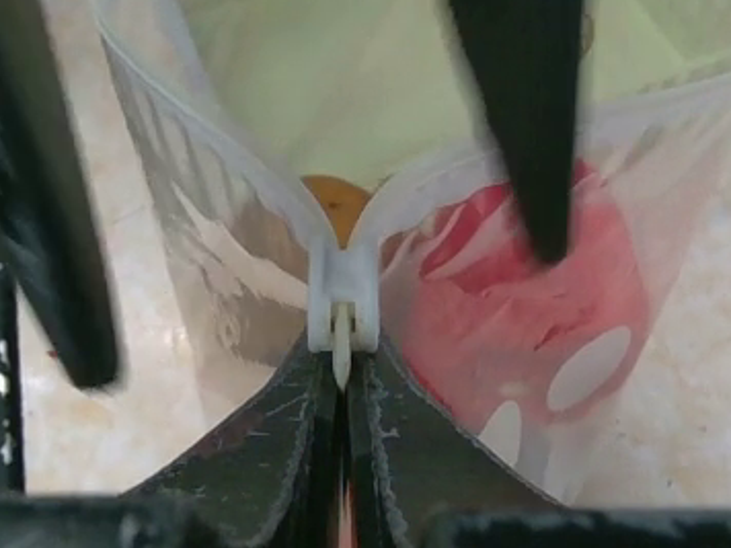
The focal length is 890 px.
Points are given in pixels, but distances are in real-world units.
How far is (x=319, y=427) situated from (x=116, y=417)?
336 mm

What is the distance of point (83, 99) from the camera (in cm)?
49.8

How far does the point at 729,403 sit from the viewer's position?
0.418 meters

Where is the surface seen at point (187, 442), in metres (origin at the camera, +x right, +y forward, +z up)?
(-0.080, 0.408, -0.075)

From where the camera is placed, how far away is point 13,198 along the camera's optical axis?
0.089 metres

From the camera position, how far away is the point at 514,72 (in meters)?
0.101

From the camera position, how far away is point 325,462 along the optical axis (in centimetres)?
10.0

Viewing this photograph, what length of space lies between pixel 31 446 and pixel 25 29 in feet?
1.129

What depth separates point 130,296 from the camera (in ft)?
1.451

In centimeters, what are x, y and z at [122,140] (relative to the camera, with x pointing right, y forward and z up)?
(-13.4, 48.6, 7.4)

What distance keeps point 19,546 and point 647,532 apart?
0.023 meters

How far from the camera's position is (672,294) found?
444 mm

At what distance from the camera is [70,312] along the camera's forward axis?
9.7 centimetres

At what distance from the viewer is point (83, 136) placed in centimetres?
48.7

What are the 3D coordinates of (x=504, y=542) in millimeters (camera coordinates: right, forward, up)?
(5, 34, -10)
